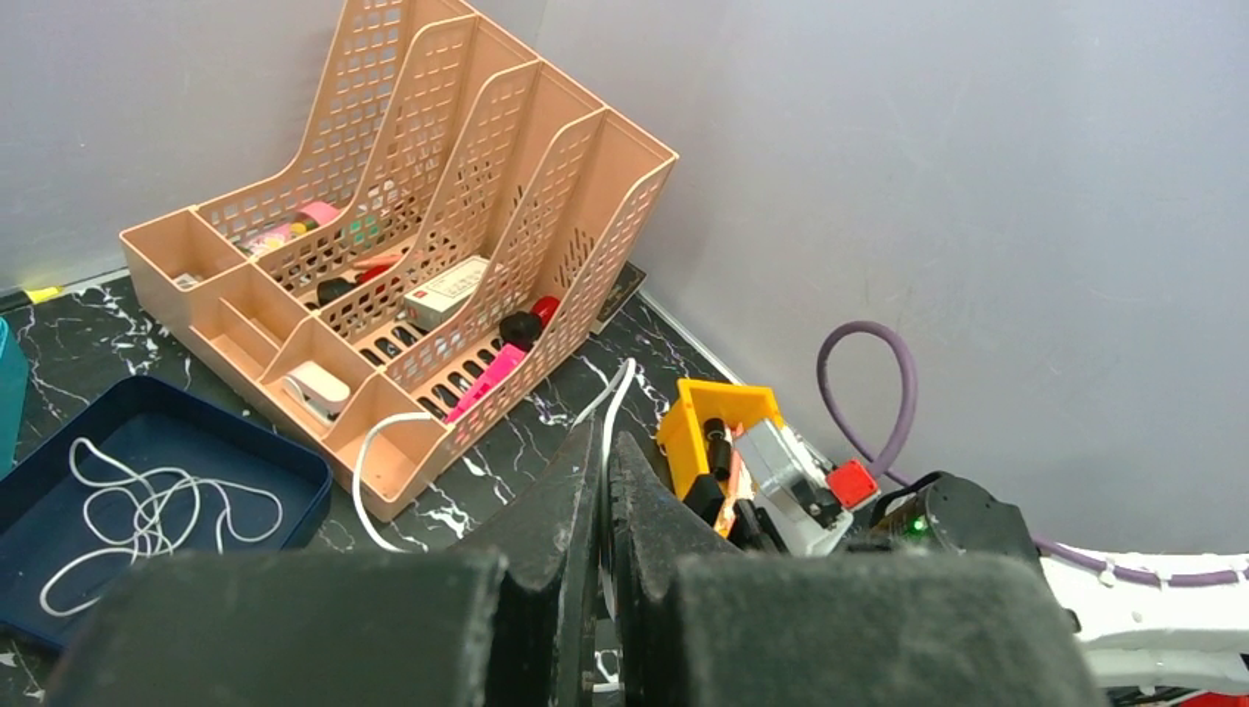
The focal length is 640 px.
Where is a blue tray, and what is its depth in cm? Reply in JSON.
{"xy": [149, 423], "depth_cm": 53.3}
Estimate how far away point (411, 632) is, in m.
0.031
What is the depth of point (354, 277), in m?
0.695
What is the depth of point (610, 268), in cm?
64.5
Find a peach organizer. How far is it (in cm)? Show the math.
Location: (470, 158)
Edges: (245, 396), (560, 72)
Span in the image = √((560 - 245)² + (396 - 72)²) = 452 px
True span ≈ 41.2 cm
Depth = focal length × true span / span in the image = 640 × 41.2 / 452 = 58.3 cm
